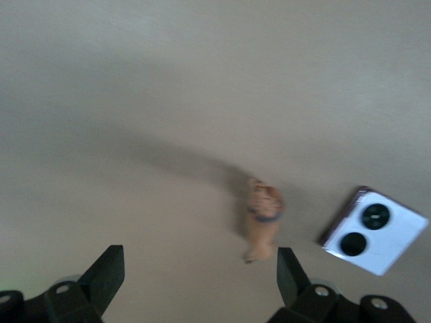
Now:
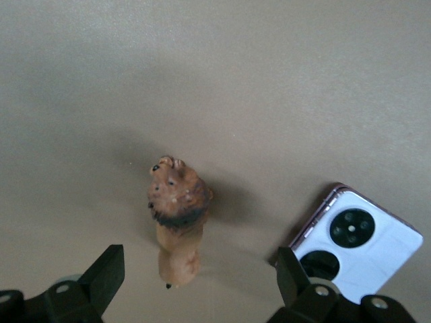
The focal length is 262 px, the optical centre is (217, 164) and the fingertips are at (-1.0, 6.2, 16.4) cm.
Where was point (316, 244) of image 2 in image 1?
[350, 228]
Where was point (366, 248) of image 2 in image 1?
[386, 229]
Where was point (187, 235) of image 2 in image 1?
[270, 225]
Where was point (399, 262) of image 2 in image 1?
[409, 237]
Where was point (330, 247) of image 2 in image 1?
[360, 229]
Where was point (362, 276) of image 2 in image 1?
[384, 248]
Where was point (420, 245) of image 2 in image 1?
[425, 225]
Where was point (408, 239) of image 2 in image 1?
[416, 222]
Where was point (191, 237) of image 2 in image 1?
[272, 226]
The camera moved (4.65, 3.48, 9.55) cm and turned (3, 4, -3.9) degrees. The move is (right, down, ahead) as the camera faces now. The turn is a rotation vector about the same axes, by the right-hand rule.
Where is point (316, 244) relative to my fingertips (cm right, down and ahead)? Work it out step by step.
In image 1: (350, 228)
Lens distortion: small
With the camera's turn undone = (350, 228) rotated by (-3, -4, 3.9) degrees = (325, 249)
Disparity in x = 325 − 316 = 9 px, too small to triangulate
Depth by eye ≈ 19.5 cm
Right of the camera = (x − centre x) × depth ÷ focal length = (316 − 217) × 19.5 ÷ 262 = 7.4 cm
Down from the camera = (y − centre y) × depth ÷ focal length = (244 − 164) × 19.5 ÷ 262 = 6.0 cm
Offset = (right, down, depth) − fingertips = (7.4, 6.0, 19.5) − (-1.0, 6.2, 16.4) = (8.4, -0.2, 3.1) cm
Would closing now pinch that exact spot? no
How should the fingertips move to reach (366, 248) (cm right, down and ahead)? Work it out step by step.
In image 1: (386, 229)
Lens distortion: small
With the camera's turn undone = (386, 229) rotated by (-3, -4, 3.9) degrees = (358, 251)
Disparity in x = 358 − 366 = -8 px, too small to triangulate
Depth by eye ≈ 19.4 cm
Right of the camera ≈ 11.2 cm
Down from the camera ≈ 6.3 cm
Offset = (right, down, depth) − fingertips = (11.2, 6.3, 19.4) − (-1.0, 6.2, 16.4) = (12.2, 0.1, 3.0) cm
Would closing now pinch that exact spot? no
